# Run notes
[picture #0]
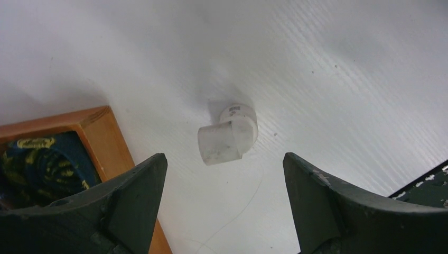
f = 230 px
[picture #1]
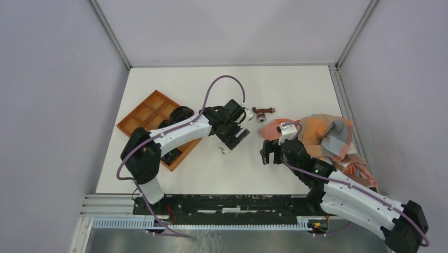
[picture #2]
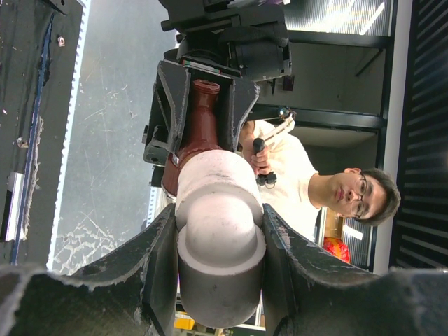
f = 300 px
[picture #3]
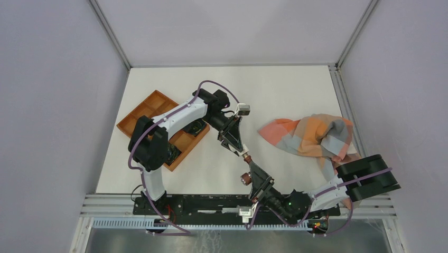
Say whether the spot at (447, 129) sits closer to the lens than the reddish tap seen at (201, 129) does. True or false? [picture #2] false
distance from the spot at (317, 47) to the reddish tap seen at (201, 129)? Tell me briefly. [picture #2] Around 493.3 cm, point to point.
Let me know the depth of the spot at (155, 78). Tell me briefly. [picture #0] Estimated at 21.9 cm.
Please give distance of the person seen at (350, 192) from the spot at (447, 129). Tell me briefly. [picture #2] They're about 265.0 cm apart.
